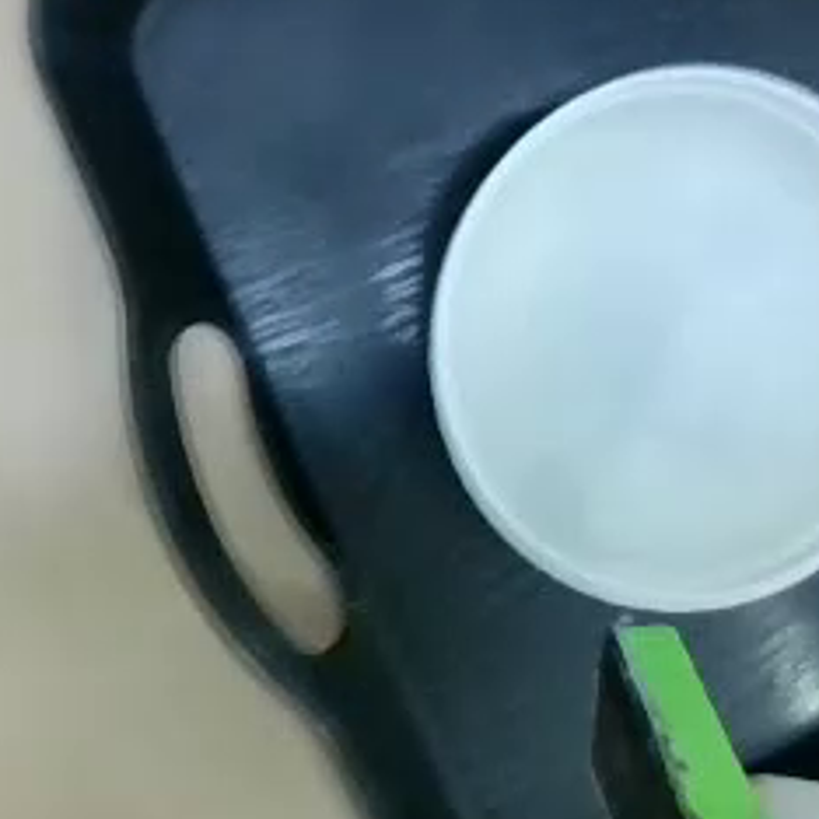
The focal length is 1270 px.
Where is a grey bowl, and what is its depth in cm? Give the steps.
Position in the image: (691, 327)
Edges: (689, 64), (689, 610)
Apparent size = 610 - 64 = 546 px
True size ≈ 11.7 cm
Depth = focal length * true size / apparent size = 1270 * 11.7 / 546 = 27.2 cm
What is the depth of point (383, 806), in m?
0.297
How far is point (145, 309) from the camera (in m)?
0.289
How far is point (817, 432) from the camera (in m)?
0.268
